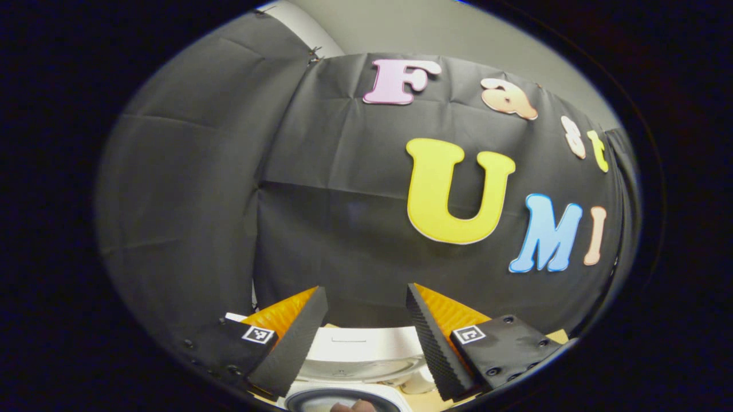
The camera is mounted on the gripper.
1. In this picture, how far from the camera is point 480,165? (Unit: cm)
35
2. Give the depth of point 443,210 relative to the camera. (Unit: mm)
370
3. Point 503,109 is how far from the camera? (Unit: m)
0.32
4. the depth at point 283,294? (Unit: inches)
19
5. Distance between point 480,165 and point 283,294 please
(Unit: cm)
69
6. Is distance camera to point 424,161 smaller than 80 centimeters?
yes
